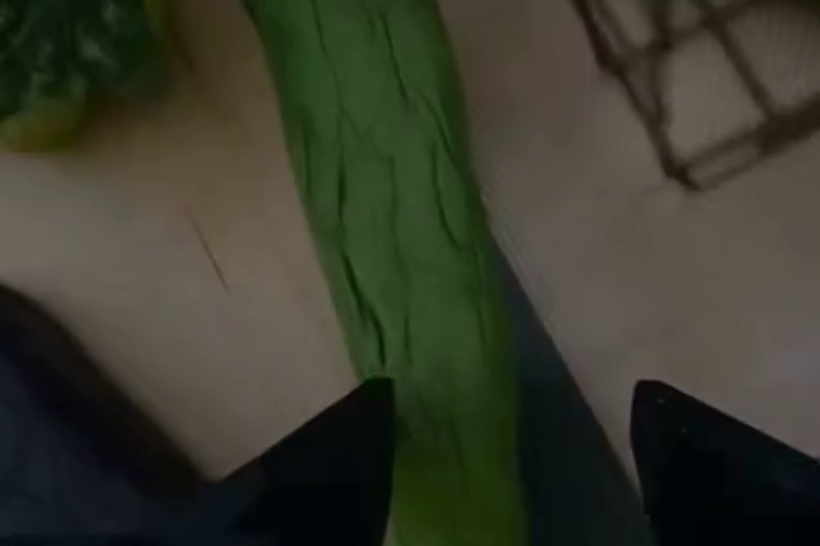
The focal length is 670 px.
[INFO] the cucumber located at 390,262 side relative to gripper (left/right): Left
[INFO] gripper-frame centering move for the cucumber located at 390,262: Left 2cm, up 2cm
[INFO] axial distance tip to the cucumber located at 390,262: 2cm
